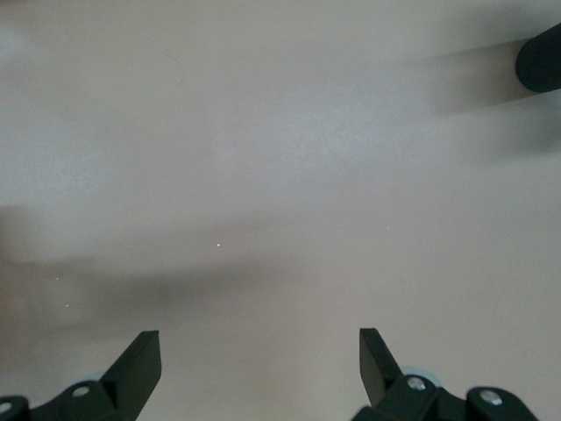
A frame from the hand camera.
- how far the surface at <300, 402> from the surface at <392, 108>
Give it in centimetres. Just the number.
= 58
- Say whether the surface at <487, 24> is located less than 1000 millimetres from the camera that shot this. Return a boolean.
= True
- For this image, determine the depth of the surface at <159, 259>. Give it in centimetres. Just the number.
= 62
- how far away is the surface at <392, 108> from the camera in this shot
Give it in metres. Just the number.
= 0.59
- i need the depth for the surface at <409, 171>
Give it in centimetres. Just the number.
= 60
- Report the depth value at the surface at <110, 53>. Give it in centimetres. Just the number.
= 58
